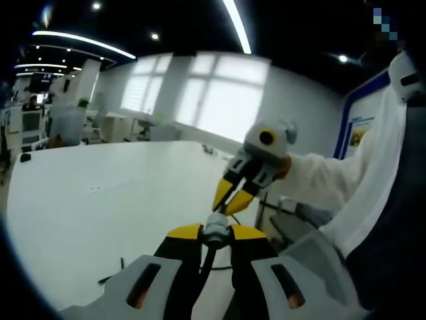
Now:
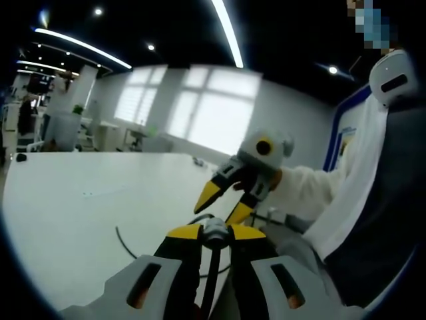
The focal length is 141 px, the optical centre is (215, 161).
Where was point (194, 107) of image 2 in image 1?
[202, 95]
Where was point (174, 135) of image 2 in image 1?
[183, 122]
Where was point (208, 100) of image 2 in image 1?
[215, 87]
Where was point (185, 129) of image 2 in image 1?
[193, 117]
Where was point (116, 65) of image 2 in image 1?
[119, 56]
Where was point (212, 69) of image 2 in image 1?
[219, 55]
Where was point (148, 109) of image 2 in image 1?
[154, 98]
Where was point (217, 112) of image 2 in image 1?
[226, 99]
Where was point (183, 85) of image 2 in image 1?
[189, 72]
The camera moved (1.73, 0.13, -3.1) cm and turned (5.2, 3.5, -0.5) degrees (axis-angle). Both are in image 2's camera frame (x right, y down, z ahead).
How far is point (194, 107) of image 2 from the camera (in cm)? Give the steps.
Match in image 1: (202, 95)
Lens distortion: too large to triangulate
Estimated depth ≈ 264.9 cm
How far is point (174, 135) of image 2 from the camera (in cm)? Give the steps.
Match in image 1: (183, 122)
Lens distortion: small
Corrected for the turn = (183, 122) rotated by (-5.2, -3.5, 0.5) degrees = (175, 135)
Parallax in x = 175 − 174 = 1 px, too small to triangulate
Estimated depth ≈ 277.8 cm
